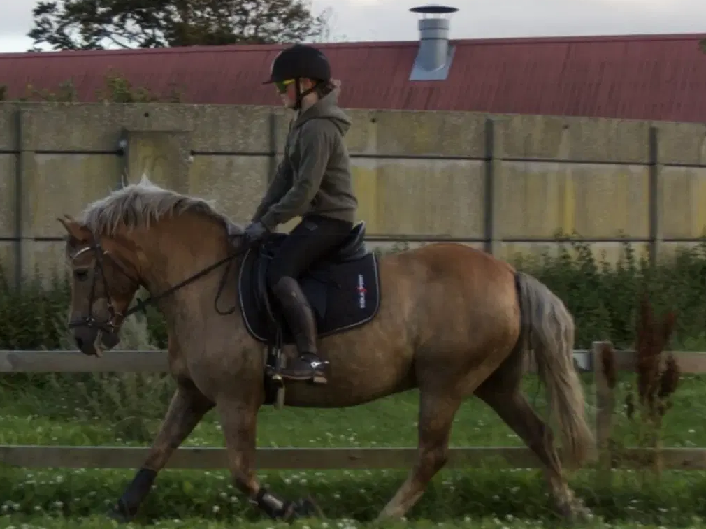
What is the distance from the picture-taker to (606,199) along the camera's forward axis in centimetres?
1489

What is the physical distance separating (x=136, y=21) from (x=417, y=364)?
38735 millimetres

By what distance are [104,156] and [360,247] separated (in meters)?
5.83

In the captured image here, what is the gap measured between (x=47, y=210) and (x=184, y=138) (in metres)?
1.47

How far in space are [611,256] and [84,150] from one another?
590 cm

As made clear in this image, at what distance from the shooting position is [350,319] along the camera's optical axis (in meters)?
7.40

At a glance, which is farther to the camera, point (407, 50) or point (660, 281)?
point (407, 50)

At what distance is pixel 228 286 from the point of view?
24.5 feet

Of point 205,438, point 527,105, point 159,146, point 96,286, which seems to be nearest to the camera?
point 96,286

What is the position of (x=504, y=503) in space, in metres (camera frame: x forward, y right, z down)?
(8.00, 0.90, 1.42)

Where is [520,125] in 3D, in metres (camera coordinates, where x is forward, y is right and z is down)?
(14.23, 1.76, -1.47)

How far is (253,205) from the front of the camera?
13.0 metres

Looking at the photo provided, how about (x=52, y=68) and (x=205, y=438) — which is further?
(x=52, y=68)

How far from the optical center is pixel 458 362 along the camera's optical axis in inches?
295

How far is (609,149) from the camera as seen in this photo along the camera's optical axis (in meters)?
14.9

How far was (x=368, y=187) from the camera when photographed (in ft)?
44.4

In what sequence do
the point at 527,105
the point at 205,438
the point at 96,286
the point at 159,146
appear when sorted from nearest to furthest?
the point at 96,286 < the point at 205,438 < the point at 159,146 < the point at 527,105

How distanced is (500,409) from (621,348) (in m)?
5.71

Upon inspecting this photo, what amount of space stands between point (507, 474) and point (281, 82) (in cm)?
279

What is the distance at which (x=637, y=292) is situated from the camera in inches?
554

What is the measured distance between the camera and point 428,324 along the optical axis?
7.52 meters

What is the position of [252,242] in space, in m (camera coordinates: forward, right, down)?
(7.42, -0.55, -0.12)

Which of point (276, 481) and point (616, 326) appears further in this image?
point (616, 326)
